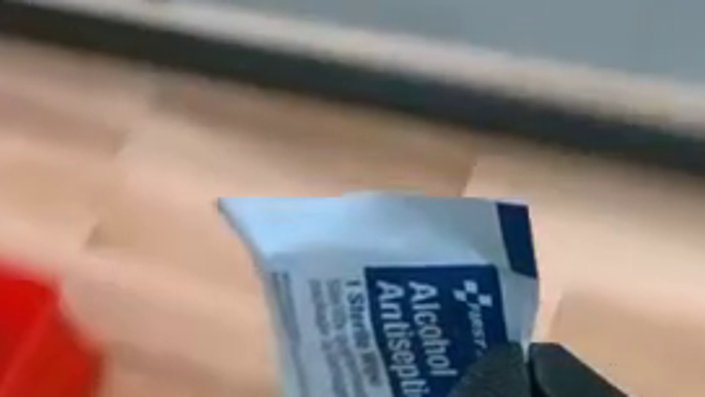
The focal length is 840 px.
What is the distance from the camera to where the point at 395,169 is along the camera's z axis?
37.5 cm

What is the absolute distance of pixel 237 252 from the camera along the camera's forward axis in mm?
378

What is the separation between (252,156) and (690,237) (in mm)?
200

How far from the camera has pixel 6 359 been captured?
382mm

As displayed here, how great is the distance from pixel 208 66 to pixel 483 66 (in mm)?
142

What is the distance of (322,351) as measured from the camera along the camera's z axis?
0.431ft

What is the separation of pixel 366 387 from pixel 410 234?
0.027 meters

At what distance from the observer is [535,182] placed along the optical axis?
0.350m

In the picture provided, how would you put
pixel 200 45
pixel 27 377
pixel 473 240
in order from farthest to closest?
1. pixel 200 45
2. pixel 27 377
3. pixel 473 240

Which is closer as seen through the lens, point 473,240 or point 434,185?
point 473,240

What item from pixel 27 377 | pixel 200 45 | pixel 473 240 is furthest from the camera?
pixel 200 45

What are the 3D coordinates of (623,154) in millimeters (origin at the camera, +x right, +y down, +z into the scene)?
(112, -18, 339)

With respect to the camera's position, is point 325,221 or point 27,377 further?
point 27,377

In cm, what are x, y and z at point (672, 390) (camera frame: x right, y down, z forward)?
(11.6, 6.9, 28.9)

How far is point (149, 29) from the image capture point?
45.6cm

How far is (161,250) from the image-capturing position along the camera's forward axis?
0.391 metres

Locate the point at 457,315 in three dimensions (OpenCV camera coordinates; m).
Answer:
(0.015, 0.017, 0.121)

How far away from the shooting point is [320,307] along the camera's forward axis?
129mm

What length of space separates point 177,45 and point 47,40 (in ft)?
0.285

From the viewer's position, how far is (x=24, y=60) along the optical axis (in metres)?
0.485

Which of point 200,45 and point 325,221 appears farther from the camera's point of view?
point 200,45

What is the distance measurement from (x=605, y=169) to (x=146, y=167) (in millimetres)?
217

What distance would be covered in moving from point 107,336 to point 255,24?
172 millimetres
